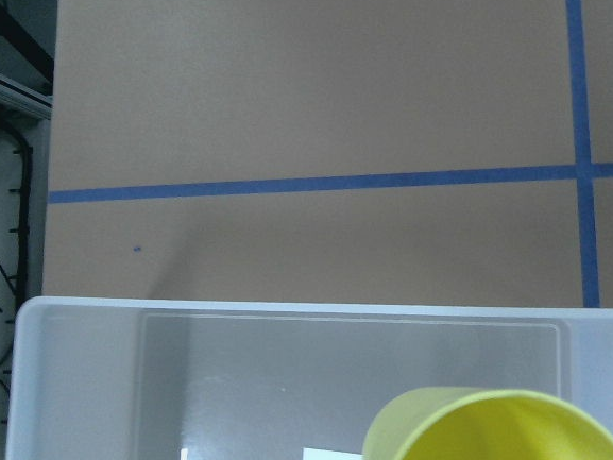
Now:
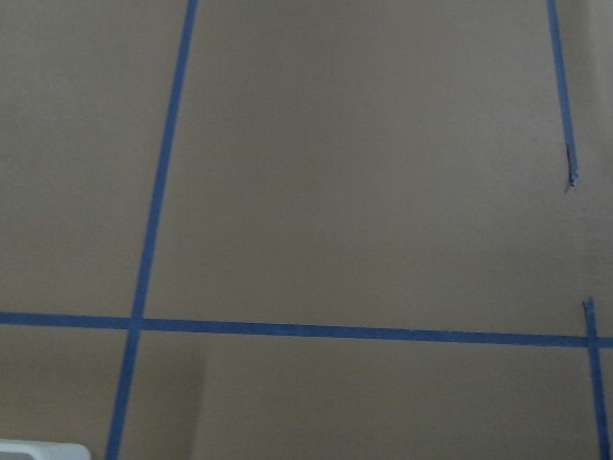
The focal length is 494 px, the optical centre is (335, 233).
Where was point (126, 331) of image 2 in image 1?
[575, 181]
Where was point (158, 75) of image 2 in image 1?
out of view
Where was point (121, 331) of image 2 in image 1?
[570, 182]
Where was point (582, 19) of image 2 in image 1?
out of view
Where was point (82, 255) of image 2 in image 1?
[496, 93]
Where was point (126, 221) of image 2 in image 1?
[542, 43]
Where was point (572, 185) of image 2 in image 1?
out of view
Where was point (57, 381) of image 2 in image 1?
[503, 245]
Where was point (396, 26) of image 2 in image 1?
out of view
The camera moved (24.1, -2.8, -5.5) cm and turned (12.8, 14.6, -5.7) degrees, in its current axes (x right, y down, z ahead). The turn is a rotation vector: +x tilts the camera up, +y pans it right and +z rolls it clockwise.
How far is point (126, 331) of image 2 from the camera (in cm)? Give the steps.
In image 1: (575, 181)
Lens distortion: small
Without the rotation = (575, 181) rotated by (-12.8, -14.6, 5.7) degrees = (433, 308)
Parallax in x = 433 − 126 = 307 px
Pixels from centre = 433 − 335 = 98 px
Depth = (focal length × move right − pixels from centre × move ahead) ÷ parallax = (494 × 24.1 − 98 × (-5.5)) ÷ 307 = (11905.4 − (-539)) ÷ 307 = 12444.4 ÷ 307 = 40.5 cm
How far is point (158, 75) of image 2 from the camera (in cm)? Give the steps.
In image 1: out of view, so can't triangulate
Depth ≈ 48.3 cm
